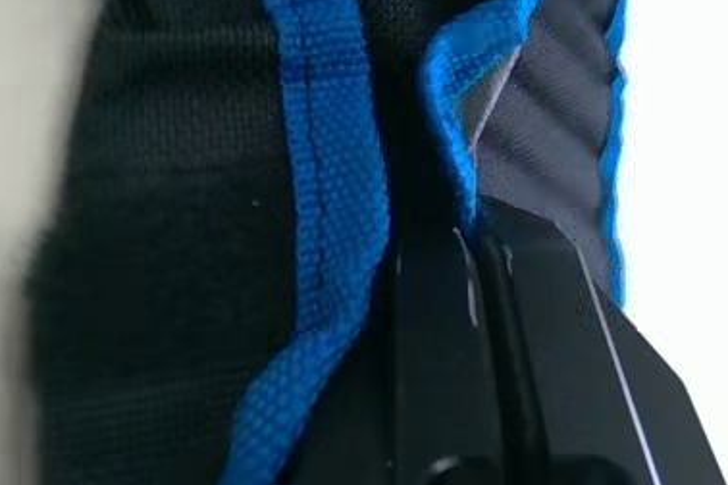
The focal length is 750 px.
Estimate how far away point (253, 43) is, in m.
0.095
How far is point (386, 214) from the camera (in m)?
0.080
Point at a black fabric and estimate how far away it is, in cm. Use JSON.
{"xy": [174, 210], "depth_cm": 9.1}
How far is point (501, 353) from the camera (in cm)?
6.5
